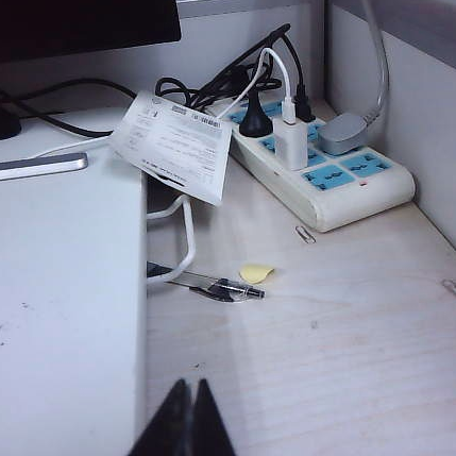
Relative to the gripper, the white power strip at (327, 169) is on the right.
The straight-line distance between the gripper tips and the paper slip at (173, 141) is 35 centimeters.
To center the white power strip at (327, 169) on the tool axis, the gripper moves 9 centimeters right and 13 centimeters down.
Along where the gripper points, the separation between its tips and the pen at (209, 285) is 23 centimeters.
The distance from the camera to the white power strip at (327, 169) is 45 centimeters.
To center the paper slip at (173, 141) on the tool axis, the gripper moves 6 centimeters left and 10 centimeters down.
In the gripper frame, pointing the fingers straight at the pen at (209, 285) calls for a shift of 2 centimeters left and 18 centimeters down.
